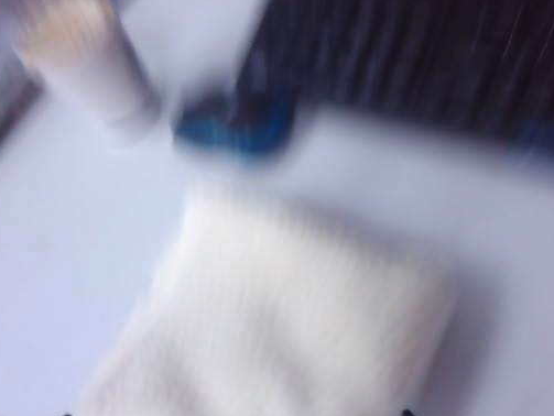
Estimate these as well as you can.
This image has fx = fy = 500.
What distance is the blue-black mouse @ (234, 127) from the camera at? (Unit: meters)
0.336
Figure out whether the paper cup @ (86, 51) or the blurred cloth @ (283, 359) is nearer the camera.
blurred cloth
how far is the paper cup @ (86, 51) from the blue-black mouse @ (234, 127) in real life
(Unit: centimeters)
10.7
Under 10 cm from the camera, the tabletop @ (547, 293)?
No
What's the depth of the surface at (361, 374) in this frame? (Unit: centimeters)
22.7
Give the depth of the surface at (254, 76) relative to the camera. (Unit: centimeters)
35.9
